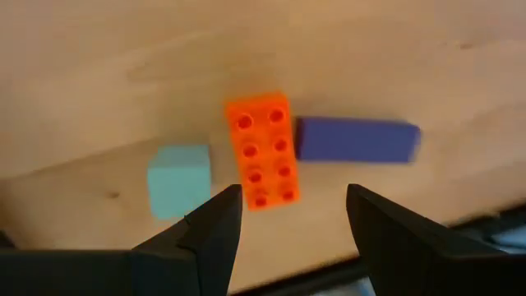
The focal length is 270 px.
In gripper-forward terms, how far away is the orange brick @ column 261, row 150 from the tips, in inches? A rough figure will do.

Around 2 in.

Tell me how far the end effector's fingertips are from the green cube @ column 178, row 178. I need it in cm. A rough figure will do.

Around 8 cm.

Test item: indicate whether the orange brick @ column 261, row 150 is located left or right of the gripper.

Left.

